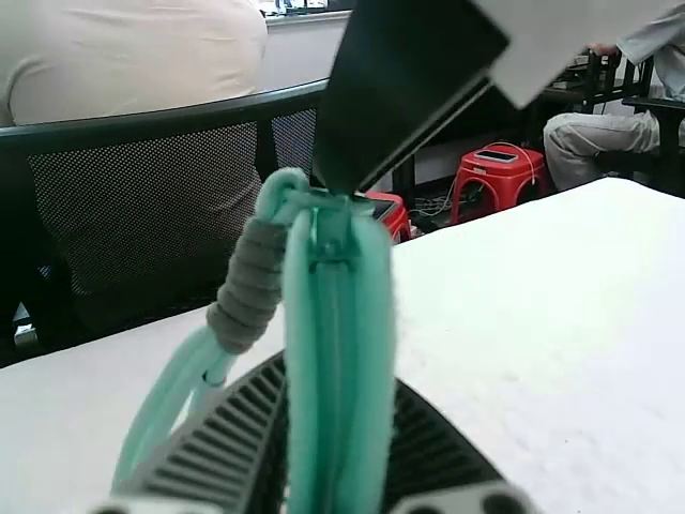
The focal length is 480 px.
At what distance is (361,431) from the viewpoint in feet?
0.31

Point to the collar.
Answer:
(248, 296)

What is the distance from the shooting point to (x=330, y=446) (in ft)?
0.32

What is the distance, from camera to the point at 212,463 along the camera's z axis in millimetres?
91

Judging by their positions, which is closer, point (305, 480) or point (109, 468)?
point (305, 480)

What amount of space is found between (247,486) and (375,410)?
2.7cm

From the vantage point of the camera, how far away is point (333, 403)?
9.8 cm

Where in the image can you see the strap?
(162, 419)

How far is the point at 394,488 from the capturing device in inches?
3.61

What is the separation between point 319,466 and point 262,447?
0.48 inches

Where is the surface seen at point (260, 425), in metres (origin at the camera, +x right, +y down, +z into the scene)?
(-0.017, 0.035, 0.099)

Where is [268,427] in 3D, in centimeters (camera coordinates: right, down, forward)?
(-1.5, 3.6, 9.9)

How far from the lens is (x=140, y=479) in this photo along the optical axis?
86mm

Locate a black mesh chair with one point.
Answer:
[139, 193]

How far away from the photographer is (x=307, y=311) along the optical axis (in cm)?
10.2

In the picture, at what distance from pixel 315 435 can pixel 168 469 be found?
0.03 metres

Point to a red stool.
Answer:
[498, 177]

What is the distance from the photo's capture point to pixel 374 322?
3.93 inches

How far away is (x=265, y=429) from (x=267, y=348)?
12.91 inches

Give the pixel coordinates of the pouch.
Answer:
[337, 353]

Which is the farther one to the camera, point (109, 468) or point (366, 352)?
point (109, 468)
